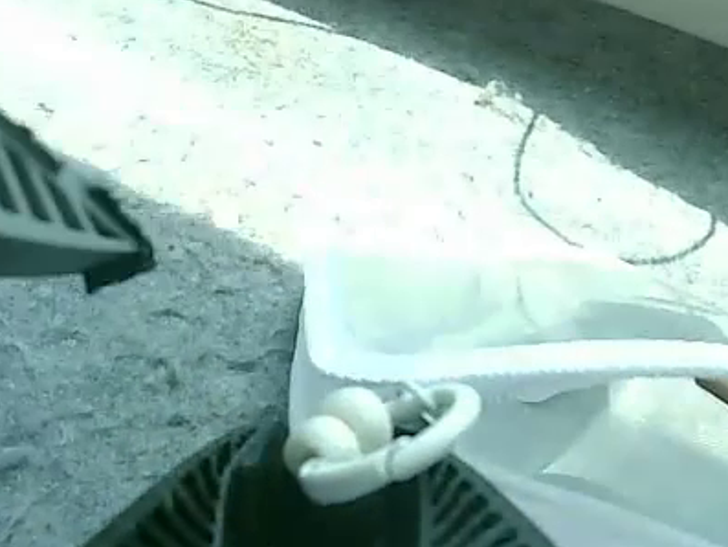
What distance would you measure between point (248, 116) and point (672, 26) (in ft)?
0.839

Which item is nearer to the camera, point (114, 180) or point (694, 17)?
point (114, 180)

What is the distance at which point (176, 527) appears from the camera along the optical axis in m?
0.098

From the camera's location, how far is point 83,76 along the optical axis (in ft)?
1.321

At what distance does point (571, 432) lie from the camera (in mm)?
277

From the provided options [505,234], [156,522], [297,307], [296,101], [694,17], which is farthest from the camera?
[694,17]

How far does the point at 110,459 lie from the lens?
27.5cm

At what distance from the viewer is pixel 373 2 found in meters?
0.466

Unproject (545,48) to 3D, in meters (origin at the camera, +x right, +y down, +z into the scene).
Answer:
(0.099, -0.123, 0.453)

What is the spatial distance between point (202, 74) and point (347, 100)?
0.073 meters

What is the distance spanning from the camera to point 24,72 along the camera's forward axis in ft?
1.312

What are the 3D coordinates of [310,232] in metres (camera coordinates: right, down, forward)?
(-0.022, -0.017, 0.349)

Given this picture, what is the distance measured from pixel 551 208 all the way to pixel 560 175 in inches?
0.92

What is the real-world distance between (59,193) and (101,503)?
19.4cm

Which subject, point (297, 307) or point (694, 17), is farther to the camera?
point (694, 17)

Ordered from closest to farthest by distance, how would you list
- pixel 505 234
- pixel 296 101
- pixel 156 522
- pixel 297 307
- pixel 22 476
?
pixel 156 522 < pixel 22 476 < pixel 297 307 < pixel 505 234 < pixel 296 101

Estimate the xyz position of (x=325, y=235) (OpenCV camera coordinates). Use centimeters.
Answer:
(-1.6, -1.6, 34.9)

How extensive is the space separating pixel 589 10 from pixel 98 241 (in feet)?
1.445

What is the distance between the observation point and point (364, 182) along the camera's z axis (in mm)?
372

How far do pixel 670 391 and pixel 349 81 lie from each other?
221 millimetres

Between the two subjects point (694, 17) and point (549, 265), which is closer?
point (549, 265)

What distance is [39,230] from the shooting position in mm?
91

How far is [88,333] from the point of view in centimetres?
30.7
